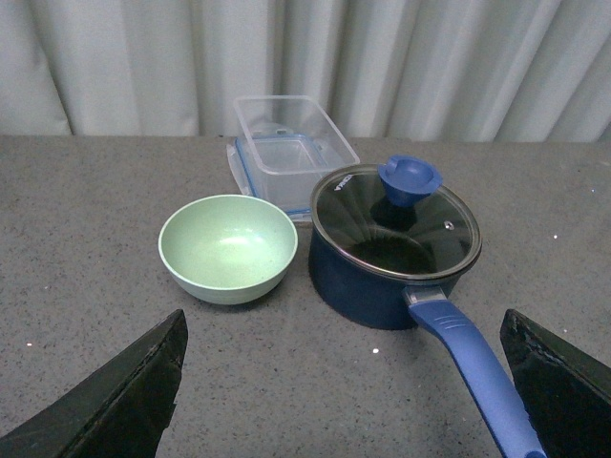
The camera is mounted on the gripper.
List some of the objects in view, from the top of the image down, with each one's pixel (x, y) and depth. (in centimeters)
- white curtain: [416, 70]; 66.4 cm
- clear plastic container: [287, 144]; 64.5 cm
- light green bowl: [223, 249]; 42.3 cm

